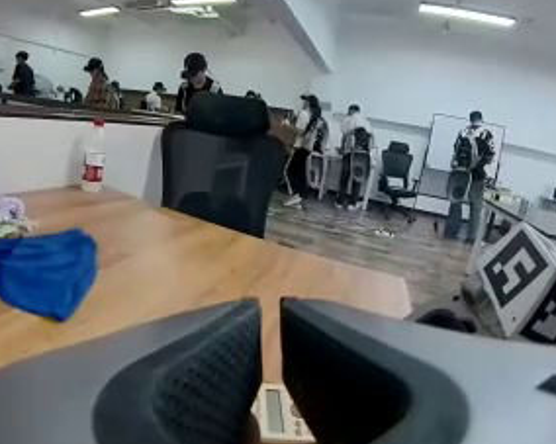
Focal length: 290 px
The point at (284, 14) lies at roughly eight feet from the camera.
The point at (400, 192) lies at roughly fourteen feet from the camera.
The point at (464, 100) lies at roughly thirteen feet from the camera.
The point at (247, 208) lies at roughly four feet from the camera.
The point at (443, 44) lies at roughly twelve feet from the camera.
